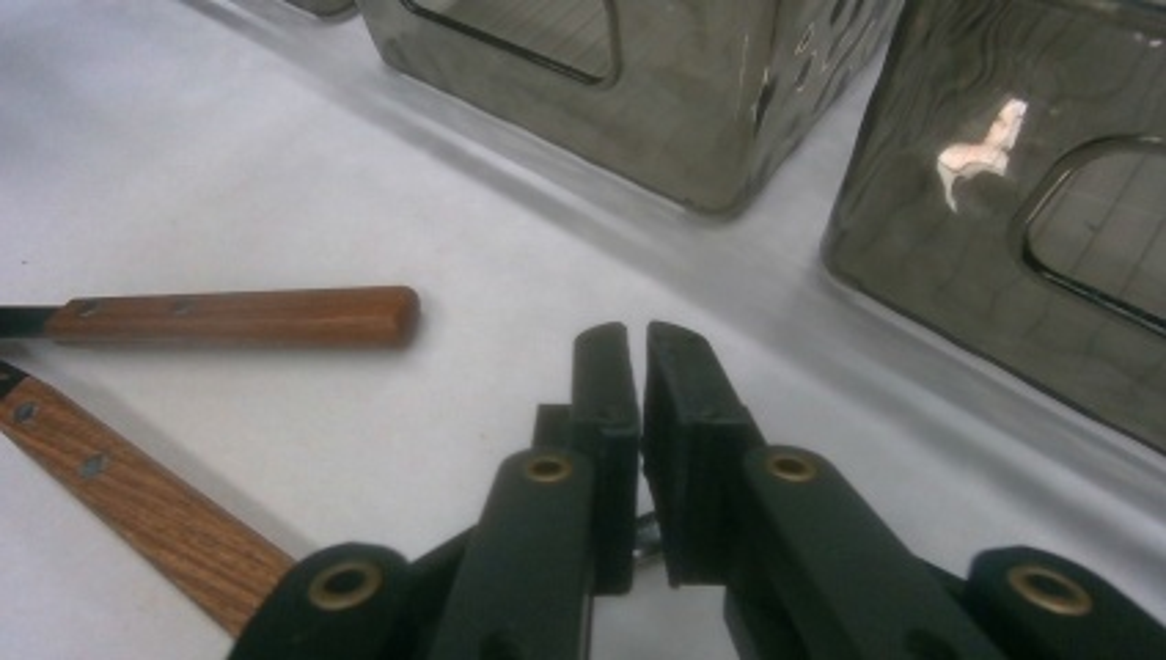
Does the knife handle near (314, 317) measure wider than 3 cm across?
1) Yes 2) No
2
